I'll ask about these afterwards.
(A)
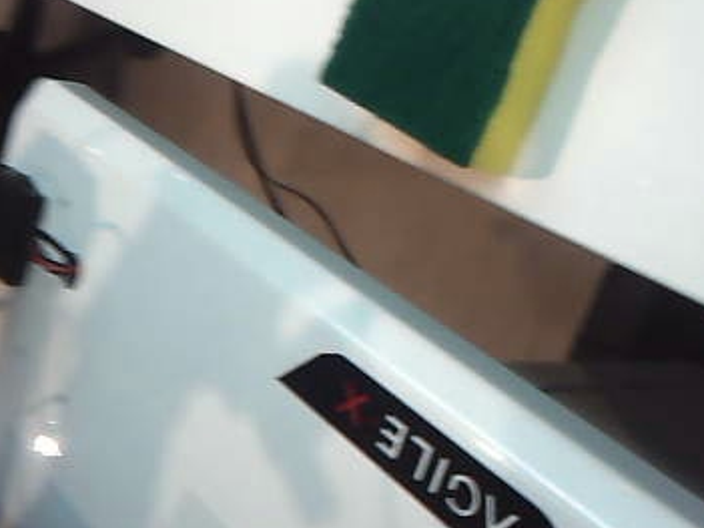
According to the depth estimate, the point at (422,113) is 28 centimeters from the camera.
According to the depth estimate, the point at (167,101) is 186 centimeters from the camera.
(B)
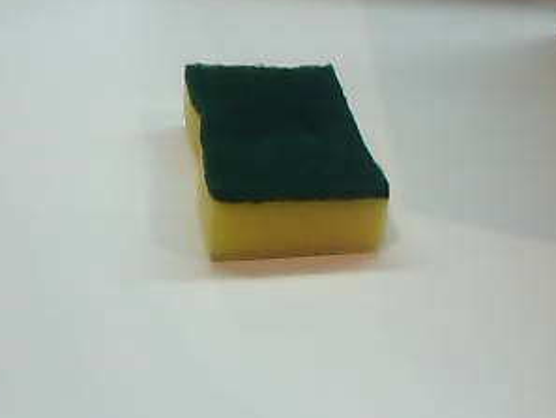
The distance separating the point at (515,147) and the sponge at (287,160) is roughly 14 centimeters.
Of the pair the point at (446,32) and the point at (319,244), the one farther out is the point at (446,32).
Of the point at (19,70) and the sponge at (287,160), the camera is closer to the sponge at (287,160).
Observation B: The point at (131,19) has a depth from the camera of 49 centimeters.
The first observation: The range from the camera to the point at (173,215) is 43 centimeters.
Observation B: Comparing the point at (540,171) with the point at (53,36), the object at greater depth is the point at (53,36).
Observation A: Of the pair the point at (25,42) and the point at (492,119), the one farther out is the point at (25,42).
